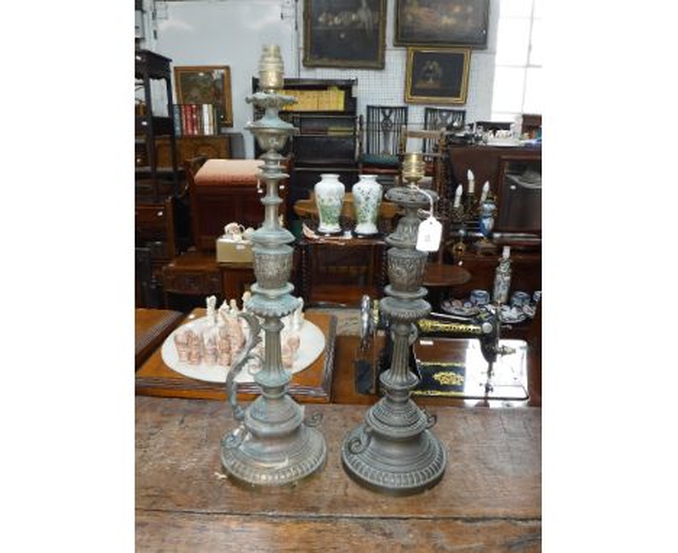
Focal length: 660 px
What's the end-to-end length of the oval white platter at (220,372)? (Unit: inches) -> 13 in end to end.
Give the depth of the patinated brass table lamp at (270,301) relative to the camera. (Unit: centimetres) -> Approximately 104 cm.
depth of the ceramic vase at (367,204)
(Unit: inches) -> Around 80 in.
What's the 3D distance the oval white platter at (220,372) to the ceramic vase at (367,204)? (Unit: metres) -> About 0.87 m.
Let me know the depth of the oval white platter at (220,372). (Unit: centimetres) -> Estimated at 133 cm.
